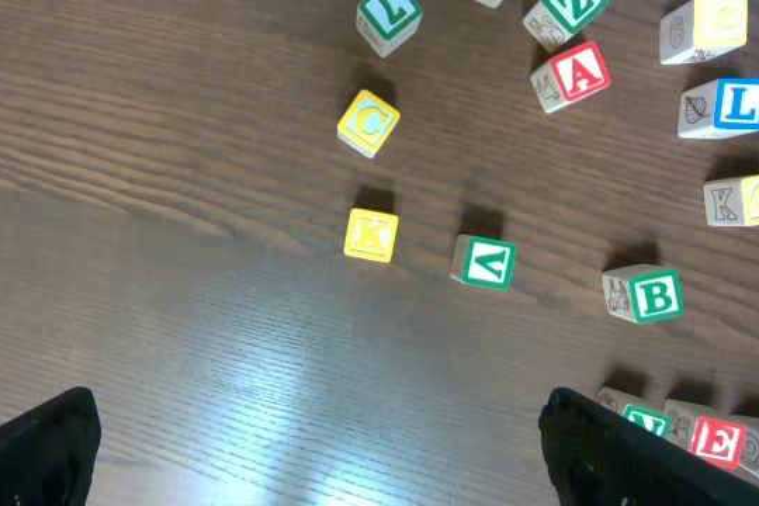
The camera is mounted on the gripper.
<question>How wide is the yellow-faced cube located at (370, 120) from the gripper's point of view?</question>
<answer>around 3.0 centimeters</answer>
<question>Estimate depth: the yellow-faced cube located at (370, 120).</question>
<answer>around 28.5 centimeters</answer>
